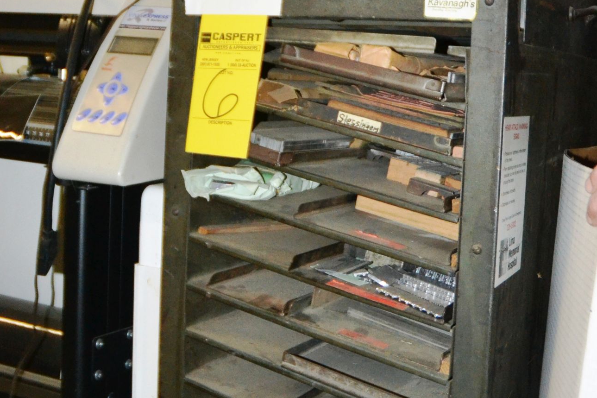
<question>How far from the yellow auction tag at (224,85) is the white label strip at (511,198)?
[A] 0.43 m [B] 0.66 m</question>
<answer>A</answer>
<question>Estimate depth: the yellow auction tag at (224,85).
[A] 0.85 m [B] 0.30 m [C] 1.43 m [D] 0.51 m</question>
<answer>C</answer>
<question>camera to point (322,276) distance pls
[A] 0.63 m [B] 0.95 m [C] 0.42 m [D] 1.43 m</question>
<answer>D</answer>
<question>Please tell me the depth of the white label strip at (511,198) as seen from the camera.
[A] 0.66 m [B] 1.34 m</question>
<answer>B</answer>
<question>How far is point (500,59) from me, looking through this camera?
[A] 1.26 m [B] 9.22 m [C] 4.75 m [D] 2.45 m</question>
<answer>A</answer>
